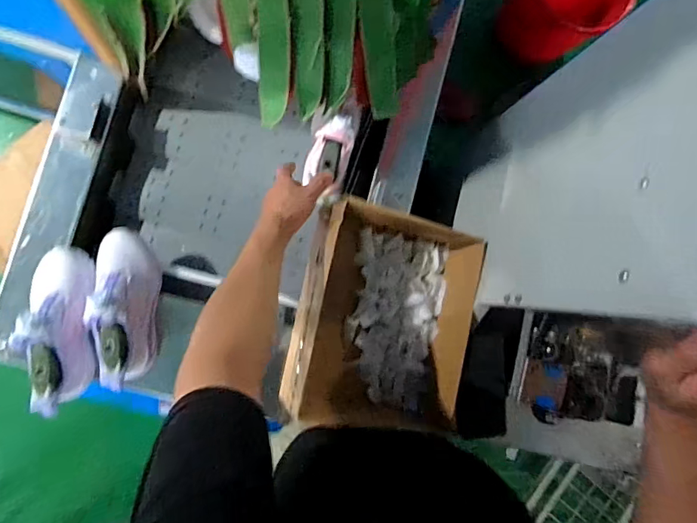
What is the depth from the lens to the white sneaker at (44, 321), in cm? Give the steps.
Edge pixels: (48, 251), (50, 417)
Real size parallel to the image plane ≈ 23.8 cm
Size in pixels = √((50 − 48)² + (417 − 251)²) = 166 px
Focal length ≈ 450 px
Depth = focal length × real size ÷ size in pixels = 450 × 23.8 ÷ 166 = 64.5 cm
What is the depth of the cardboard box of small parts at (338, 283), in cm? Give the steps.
Edge pixels: (393, 209), (353, 424)
Real size parallel to the image plane ≈ 34.7 cm
Size in pixels = √((393 − 353)² + (424 − 209)²) = 219 px
Depth = focal length × real size ÷ size in pixels = 450 × 34.7 ÷ 219 = 71.3 cm
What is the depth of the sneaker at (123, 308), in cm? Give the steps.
Edge pixels: (126, 227), (118, 390)
Real size parallel to the image plane ≈ 24.0 cm
Size in pixels = √((126 − 118)² + (390 − 227)²) = 163 px
Depth = focal length × real size ÷ size in pixels = 450 × 24.0 ÷ 163 = 66.3 cm
